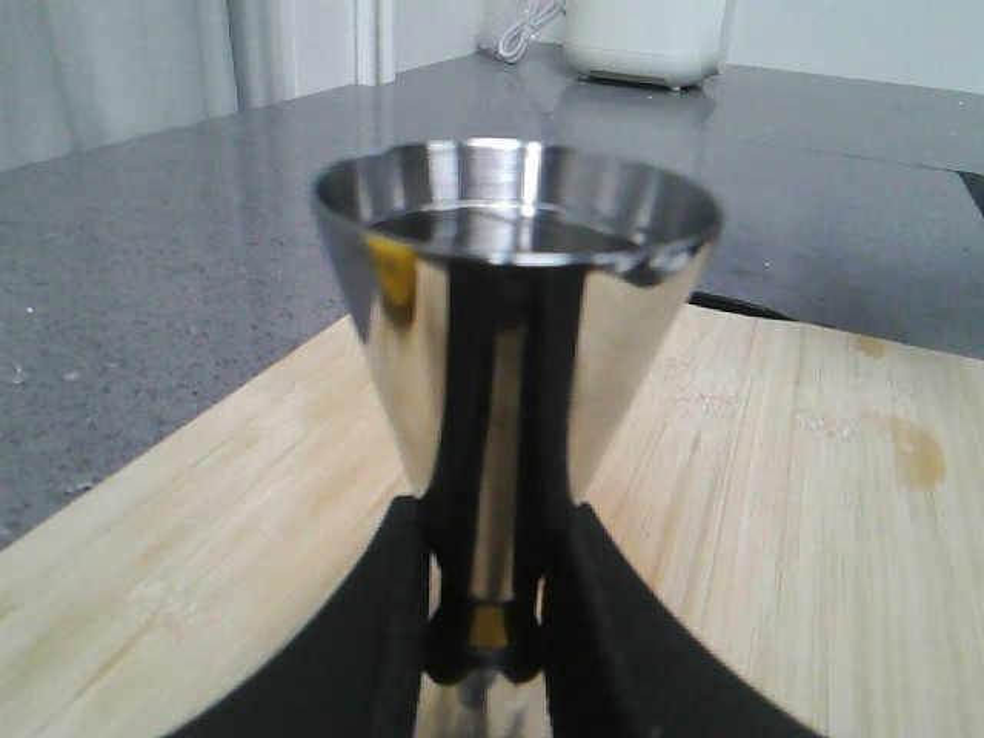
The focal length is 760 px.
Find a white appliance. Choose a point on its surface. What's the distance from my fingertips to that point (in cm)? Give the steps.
Where the fingertips would meet: at (490, 553), depth ≈ 11.6 cm
White appliance: at (657, 42), depth ≈ 92.0 cm
Ahead = object depth − fingertip depth = 92.0 − 11.6 = 80.4 cm
Right of the fingertips ≈ 19.9 cm
Down from the fingertips ≈ -38.9 cm
Total distance = √(ahead² + right² + down²) = √(80.4² + 19.9² + (-38.9)²) = 91.5 cm
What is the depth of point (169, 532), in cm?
19.8
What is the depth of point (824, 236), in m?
0.51
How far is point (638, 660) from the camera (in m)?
0.07
